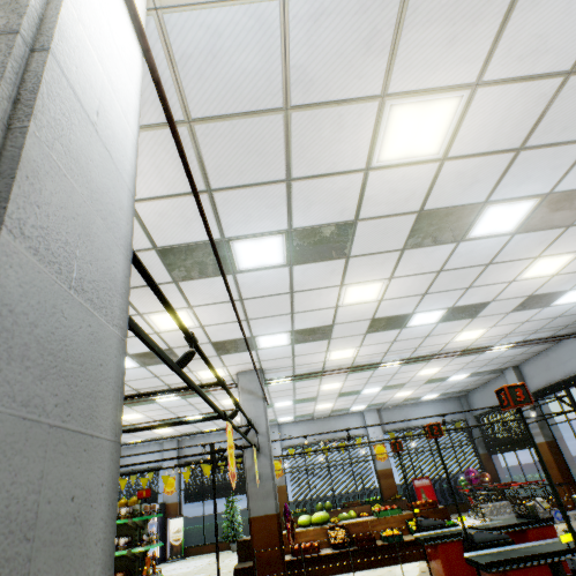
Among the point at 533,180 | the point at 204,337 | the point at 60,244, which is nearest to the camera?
the point at 60,244

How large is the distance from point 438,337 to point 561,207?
521 cm

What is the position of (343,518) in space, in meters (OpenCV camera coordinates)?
(2.30, 9.64, 15.37)

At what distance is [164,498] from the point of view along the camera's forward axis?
674 inches

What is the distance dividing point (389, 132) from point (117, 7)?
2.79 meters

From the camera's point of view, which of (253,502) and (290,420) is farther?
(290,420)

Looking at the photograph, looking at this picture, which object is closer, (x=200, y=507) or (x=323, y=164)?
(x=323, y=164)

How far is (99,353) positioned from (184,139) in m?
2.95

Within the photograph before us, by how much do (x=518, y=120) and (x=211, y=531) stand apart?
63.3ft

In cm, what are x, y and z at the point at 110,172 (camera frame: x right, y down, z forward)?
(-63, -41, 129)

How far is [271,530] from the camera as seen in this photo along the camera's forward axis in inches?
326

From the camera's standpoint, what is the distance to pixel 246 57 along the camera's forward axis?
292cm

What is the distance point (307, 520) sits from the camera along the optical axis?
1077cm

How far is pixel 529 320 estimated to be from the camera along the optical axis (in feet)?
32.4

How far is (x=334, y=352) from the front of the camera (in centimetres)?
983

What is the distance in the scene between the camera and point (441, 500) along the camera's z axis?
17351 mm

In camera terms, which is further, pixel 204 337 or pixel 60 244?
pixel 204 337

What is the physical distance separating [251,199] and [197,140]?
0.98 metres

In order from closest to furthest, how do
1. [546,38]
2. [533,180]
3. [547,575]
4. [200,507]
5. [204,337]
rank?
[546,38] < [547,575] < [533,180] < [204,337] < [200,507]

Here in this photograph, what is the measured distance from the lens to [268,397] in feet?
43.6

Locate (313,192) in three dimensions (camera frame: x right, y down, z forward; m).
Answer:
(0.29, -1.13, 4.37)

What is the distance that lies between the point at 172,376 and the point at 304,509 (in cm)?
1071

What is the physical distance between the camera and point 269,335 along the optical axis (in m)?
8.07
